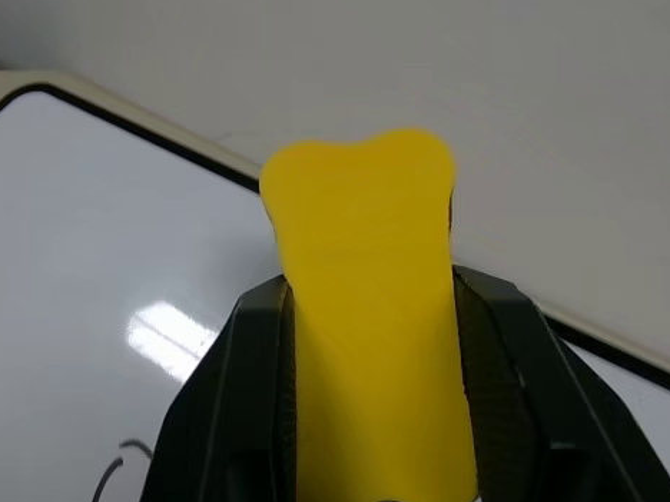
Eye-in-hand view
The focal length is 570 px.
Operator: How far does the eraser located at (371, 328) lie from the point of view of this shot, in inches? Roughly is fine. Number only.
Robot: 4
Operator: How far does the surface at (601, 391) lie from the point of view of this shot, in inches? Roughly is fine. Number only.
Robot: 3
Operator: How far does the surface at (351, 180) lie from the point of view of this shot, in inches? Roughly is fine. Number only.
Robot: 4
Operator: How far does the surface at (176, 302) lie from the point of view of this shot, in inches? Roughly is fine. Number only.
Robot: 6
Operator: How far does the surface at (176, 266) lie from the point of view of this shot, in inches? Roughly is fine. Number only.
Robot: 6
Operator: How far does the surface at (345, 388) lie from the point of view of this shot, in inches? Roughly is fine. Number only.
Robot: 4
